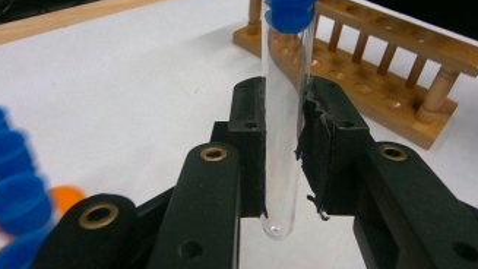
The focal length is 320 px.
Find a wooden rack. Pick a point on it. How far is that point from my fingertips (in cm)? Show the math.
Where the fingertips would meet: at (281, 115), depth ≈ 11.4 cm
Wooden rack: at (412, 110), depth ≈ 29.1 cm
Ahead = object depth - fingertip depth = 29.1 - 11.4 = 17.7 cm
Right of the fingertips ≈ 13.6 cm
Down from the fingertips ≈ 0.7 cm
Total distance = sqrt(ahead^2 + right^2 + down^2) = sqrt(17.7^2 + 13.6^2 + 0.7^2) = 22.3 cm
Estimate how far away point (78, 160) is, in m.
0.239
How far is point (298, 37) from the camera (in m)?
0.074
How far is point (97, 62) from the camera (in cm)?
33.9
